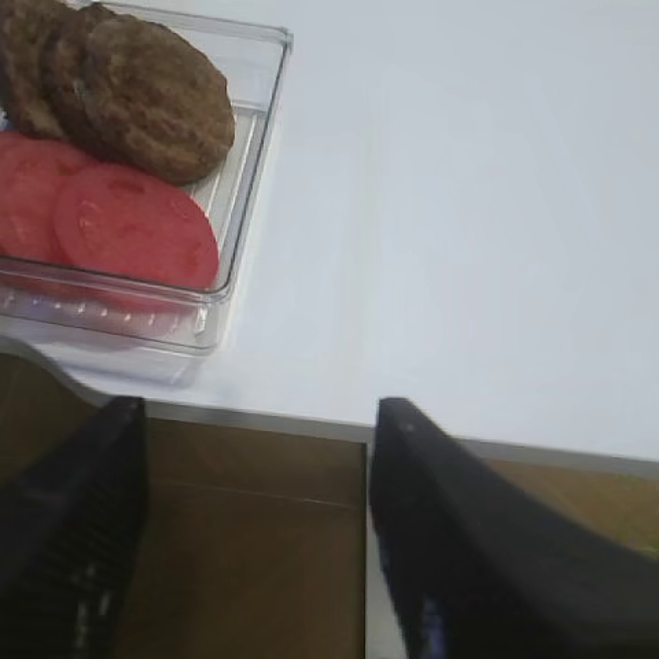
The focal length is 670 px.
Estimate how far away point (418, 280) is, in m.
0.339
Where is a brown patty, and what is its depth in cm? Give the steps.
Pixel: (155, 95)
Endpoints: (86, 50), (227, 151)
Apparent size = sqrt((227 - 86)^2 + (151 - 50)^2) = 173 px
True size: about 8.5 cm
Distance = focal length * true size / apparent size = 670 * 8.5 / 173 = 32.9 cm
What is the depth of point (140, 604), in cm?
104.6
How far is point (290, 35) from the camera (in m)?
0.390
